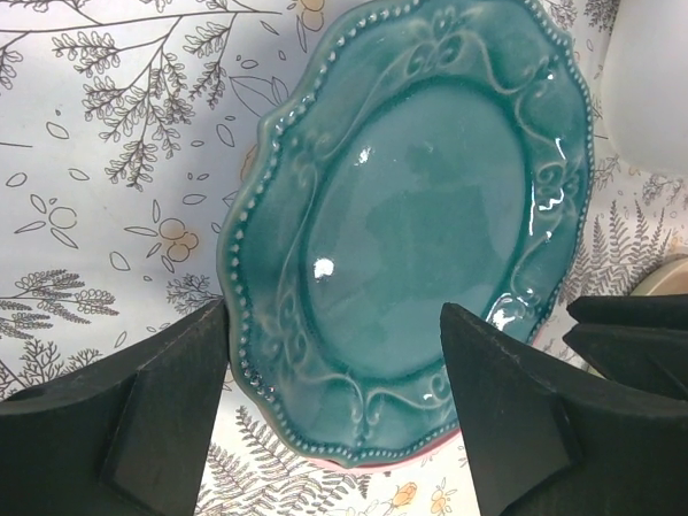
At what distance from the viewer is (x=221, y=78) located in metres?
0.169

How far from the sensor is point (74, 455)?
0.203ft

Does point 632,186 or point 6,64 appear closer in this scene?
point 6,64

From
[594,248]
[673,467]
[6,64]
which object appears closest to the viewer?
[673,467]

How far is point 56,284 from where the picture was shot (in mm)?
159

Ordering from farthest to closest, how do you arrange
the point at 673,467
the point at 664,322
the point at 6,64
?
the point at 664,322, the point at 6,64, the point at 673,467

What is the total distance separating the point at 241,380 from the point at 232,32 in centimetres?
12.6

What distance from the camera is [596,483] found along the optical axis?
0.061m

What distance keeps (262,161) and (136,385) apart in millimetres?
68

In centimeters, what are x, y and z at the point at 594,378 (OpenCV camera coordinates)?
(4.7, 2.2, 8.4)

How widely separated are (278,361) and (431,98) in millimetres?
114

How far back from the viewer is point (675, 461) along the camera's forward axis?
5.0 cm

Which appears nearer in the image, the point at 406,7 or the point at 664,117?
the point at 406,7

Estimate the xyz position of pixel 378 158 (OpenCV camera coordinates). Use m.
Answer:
(0.013, -0.037, 0.169)

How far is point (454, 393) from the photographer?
132mm

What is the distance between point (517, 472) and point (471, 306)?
15.2 centimetres

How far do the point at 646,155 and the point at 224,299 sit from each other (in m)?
0.270

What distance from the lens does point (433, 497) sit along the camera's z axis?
30.6cm

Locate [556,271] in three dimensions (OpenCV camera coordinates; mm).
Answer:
(117, 8, 248)

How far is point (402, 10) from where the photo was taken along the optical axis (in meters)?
0.137

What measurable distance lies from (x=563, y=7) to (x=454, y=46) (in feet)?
0.434

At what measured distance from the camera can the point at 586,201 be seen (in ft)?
0.780

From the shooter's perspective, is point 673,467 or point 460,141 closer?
point 673,467
